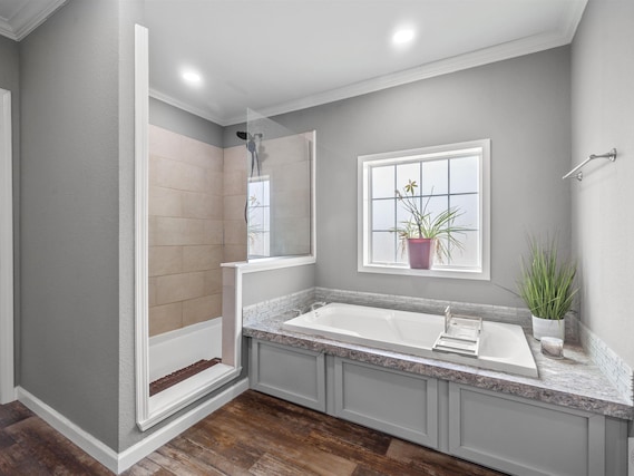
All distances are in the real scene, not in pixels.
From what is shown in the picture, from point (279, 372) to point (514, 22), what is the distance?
284 centimetres

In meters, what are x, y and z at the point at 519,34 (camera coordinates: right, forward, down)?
(1.39, 2.11, -1.40)

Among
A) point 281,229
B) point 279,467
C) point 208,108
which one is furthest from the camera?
point 208,108

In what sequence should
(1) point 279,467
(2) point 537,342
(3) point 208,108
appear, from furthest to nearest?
(3) point 208,108 → (2) point 537,342 → (1) point 279,467

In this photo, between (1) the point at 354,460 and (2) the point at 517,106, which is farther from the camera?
(2) the point at 517,106

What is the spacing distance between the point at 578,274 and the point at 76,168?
3124 millimetres

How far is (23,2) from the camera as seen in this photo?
1.80 m

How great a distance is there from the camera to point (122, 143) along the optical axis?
1.49 metres

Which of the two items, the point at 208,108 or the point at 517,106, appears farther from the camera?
the point at 208,108

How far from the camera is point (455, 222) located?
2.56 meters

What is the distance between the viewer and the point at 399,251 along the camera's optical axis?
2787 mm

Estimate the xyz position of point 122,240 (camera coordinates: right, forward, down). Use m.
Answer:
(-0.96, 1.49, 0.01)

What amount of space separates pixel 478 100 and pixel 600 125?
94 centimetres

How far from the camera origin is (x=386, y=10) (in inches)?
74.4

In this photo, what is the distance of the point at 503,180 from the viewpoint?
2317 mm

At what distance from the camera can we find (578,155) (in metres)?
1.95

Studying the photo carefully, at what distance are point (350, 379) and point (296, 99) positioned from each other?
262cm

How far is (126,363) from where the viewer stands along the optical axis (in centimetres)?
151

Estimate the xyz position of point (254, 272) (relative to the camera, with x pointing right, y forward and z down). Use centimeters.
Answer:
(-49, 237, 27)

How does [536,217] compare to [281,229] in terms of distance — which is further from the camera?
[281,229]

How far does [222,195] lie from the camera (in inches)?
147

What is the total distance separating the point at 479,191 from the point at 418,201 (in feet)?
1.59

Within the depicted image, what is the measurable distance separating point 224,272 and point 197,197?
150 centimetres
